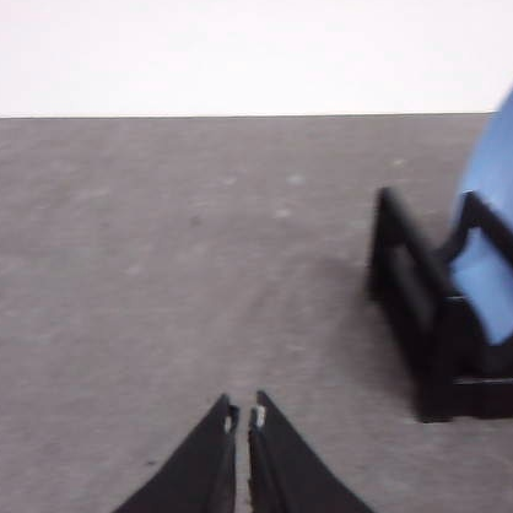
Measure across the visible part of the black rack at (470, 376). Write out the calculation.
True size ≈ 11.7 cm
Edge pixels: (487, 206), (498, 416)
Size in the image = √((498 - 487)² + (416 - 206)²) = 210 px
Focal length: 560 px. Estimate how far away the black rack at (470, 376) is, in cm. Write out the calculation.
Depth = focal length · true size / size in the image = 560 · 11.7 / 210 = 31.2 cm
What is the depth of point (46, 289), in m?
0.399
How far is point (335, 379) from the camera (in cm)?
31.8
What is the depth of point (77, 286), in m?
0.401
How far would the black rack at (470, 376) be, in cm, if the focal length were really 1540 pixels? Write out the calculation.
Depth = focal length · true size / size in the image = 1540 · 11.7 / 210 = 85.8 cm
